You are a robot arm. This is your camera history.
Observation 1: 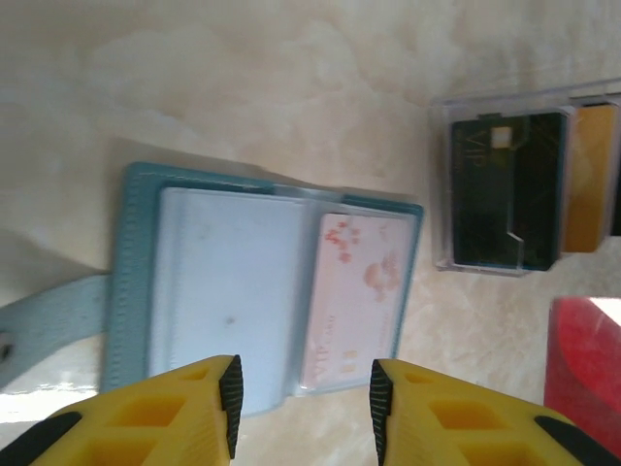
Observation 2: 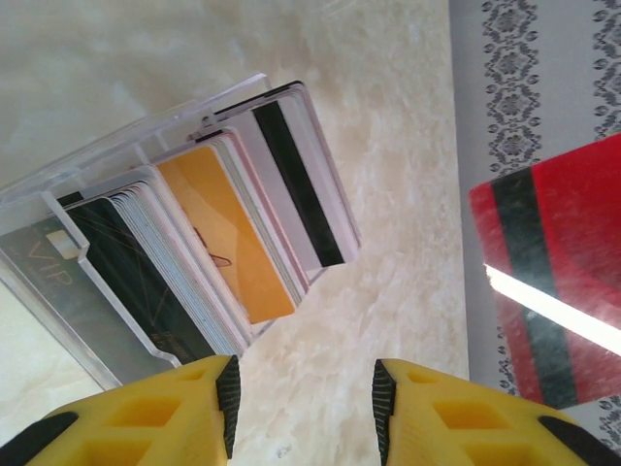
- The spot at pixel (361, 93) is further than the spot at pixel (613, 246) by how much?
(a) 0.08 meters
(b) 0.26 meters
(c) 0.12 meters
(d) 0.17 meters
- (b) 0.26 meters
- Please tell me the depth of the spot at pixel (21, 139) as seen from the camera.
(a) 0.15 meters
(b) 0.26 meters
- (a) 0.15 meters
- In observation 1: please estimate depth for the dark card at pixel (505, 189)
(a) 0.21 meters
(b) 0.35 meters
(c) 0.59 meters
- (a) 0.21 meters
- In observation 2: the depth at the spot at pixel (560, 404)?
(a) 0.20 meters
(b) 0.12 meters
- (b) 0.12 meters
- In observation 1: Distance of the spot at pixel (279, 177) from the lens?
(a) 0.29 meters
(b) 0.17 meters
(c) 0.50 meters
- (b) 0.17 meters
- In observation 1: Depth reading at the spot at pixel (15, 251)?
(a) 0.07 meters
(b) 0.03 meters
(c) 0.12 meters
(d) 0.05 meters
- (c) 0.12 meters
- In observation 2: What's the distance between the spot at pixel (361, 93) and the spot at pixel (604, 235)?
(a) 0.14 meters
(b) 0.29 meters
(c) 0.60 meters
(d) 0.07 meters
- (b) 0.29 meters
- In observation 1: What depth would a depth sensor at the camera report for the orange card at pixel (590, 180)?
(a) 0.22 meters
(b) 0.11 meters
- (a) 0.22 meters
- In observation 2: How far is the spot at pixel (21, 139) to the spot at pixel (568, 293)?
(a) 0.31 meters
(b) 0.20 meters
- (b) 0.20 meters
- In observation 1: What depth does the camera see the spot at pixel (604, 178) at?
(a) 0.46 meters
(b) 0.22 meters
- (b) 0.22 meters
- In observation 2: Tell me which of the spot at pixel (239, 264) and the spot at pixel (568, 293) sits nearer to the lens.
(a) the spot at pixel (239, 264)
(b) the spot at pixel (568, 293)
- (b) the spot at pixel (568, 293)
